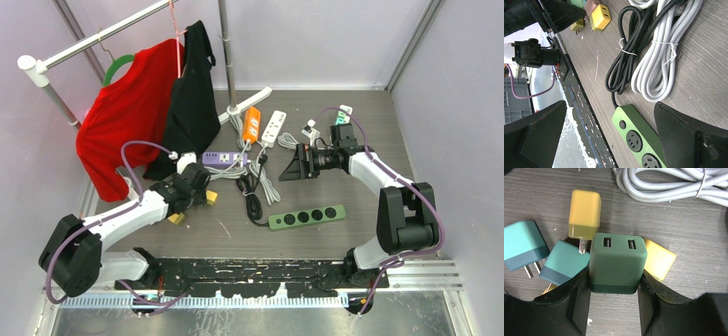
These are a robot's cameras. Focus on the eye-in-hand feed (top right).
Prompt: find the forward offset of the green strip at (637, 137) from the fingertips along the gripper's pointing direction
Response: Around 1.1 centimetres

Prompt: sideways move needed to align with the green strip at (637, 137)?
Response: 4.4 centimetres right

